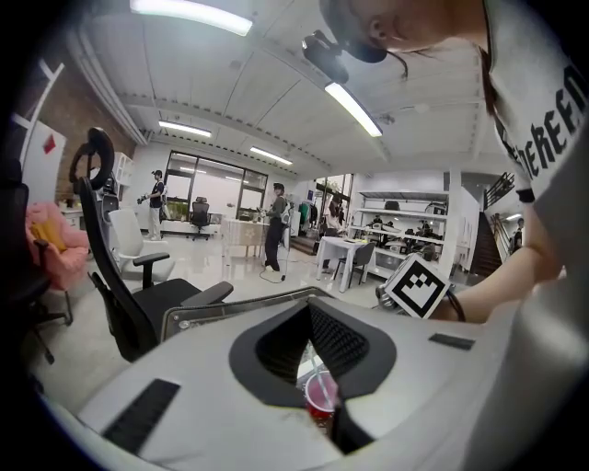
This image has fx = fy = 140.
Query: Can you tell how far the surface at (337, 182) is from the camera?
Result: Approximately 4.78 m.
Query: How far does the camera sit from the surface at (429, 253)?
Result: Approximately 1.95 m.
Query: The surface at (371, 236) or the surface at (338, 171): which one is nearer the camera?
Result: The surface at (371, 236).
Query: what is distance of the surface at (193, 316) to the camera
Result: Approximately 0.30 m.
